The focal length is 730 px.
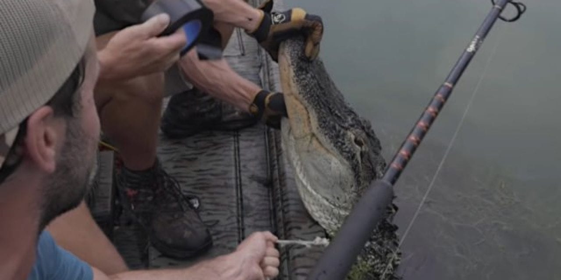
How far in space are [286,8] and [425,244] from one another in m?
1.65

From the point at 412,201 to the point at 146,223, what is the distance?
129 cm

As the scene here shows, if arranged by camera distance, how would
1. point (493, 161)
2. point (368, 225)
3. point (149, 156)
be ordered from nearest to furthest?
1. point (368, 225)
2. point (149, 156)
3. point (493, 161)

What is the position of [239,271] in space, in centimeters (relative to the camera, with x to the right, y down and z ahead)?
(-9, 28, 155)

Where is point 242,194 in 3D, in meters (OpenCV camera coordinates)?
(-0.12, 0.18, 2.34)

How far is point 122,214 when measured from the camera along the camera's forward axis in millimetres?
2244

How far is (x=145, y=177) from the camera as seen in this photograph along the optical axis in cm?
205

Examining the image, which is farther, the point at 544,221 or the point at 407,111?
the point at 407,111

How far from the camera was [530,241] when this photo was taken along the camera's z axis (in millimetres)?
2902

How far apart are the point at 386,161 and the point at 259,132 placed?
0.77 meters

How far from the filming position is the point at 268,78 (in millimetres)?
2904

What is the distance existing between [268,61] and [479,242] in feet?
3.62

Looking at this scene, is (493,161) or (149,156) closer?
(149,156)

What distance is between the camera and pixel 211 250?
2.11 m

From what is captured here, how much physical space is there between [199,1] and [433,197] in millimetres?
1675

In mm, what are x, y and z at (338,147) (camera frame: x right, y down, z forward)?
(171, 23, 2164)

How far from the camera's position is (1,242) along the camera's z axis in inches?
37.6

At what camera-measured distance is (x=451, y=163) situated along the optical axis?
3.29 metres

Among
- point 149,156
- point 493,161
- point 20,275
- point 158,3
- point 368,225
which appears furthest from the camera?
point 493,161

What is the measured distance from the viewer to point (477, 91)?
3.68m

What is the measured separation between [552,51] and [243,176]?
2203 mm

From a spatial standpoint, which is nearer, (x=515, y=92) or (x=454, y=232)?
(x=454, y=232)

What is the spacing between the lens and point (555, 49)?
3.87 meters
